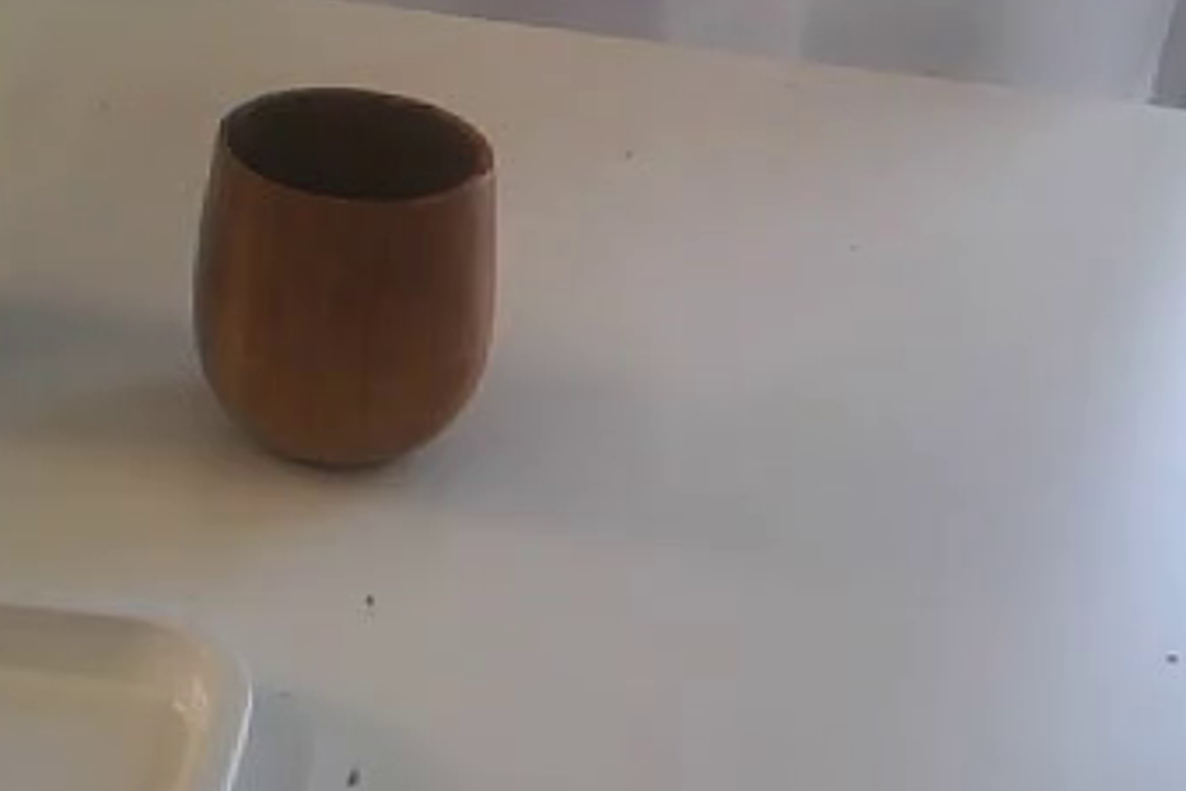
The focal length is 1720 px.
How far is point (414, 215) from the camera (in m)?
0.391
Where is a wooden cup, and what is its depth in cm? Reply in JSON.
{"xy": [344, 271], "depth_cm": 39.5}
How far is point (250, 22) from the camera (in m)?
0.707
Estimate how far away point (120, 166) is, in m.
0.582
